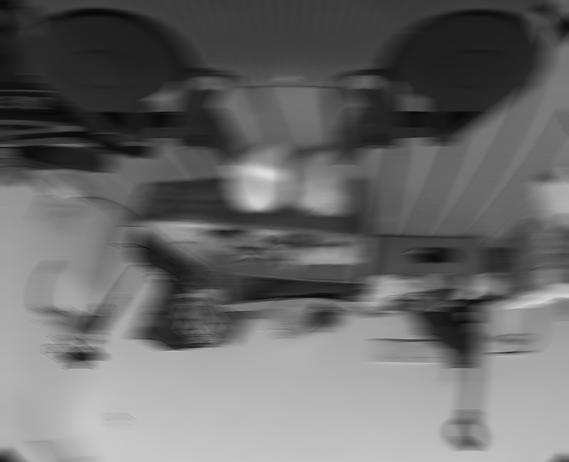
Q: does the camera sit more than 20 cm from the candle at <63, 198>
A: Yes.
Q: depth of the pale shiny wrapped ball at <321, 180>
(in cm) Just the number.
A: 23.5
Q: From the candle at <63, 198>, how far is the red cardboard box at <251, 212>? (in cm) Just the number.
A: 39.2
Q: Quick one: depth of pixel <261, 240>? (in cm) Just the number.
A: 43.2
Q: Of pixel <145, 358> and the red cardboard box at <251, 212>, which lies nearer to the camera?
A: red cardboard box at <251, 212>
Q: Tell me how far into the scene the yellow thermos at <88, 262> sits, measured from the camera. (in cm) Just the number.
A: 43.3
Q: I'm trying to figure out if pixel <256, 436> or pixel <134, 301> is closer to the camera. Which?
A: pixel <256, 436>
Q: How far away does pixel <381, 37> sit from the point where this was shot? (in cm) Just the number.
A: 4.2
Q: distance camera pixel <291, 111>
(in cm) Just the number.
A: 21.9
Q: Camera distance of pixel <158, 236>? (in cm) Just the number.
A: 40.6
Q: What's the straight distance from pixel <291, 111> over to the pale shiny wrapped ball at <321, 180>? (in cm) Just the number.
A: 6.7
